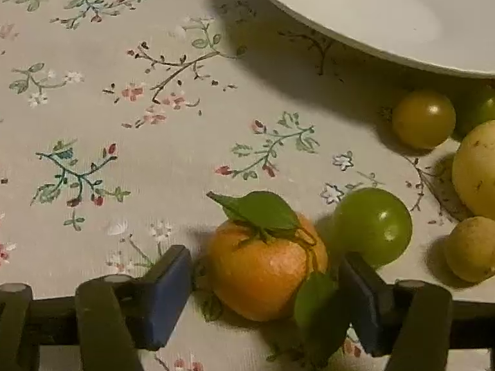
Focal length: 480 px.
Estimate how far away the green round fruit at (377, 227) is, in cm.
17.4
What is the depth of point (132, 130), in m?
0.204
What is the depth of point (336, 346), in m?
0.136
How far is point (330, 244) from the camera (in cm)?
17.3
